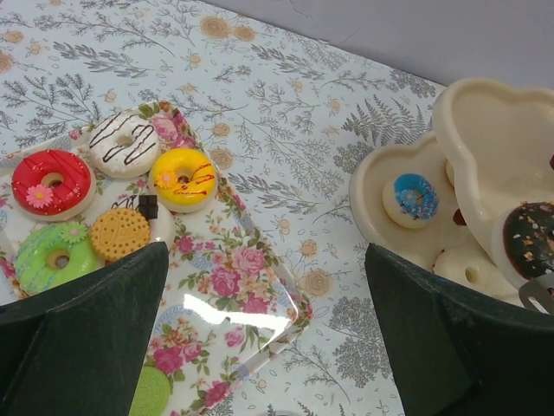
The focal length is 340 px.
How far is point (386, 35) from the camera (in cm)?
48.1
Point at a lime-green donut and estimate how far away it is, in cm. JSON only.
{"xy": [41, 272], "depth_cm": 27.5}
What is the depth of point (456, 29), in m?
0.46
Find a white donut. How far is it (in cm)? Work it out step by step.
Pixel: (124, 143)
Opposite edges: (89, 145), (160, 145)
Apparent size = 160 - 89 = 71 px
Actual size ≈ 6.6 cm
Distance = focal length · actual size / apparent size = 340 · 6.6 / 71 = 31.6 cm
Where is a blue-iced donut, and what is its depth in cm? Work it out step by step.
Pixel: (410, 198)
Opposite edges: (398, 177), (423, 226)
Apparent size = √((423 - 398)² + (226 - 177)²) = 55 px
Actual size ≈ 6.6 cm
Distance = focal length · actual size / apparent size = 340 · 6.6 / 55 = 40.8 cm
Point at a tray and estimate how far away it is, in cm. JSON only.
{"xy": [216, 333], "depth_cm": 32.2}
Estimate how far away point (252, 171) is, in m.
0.40
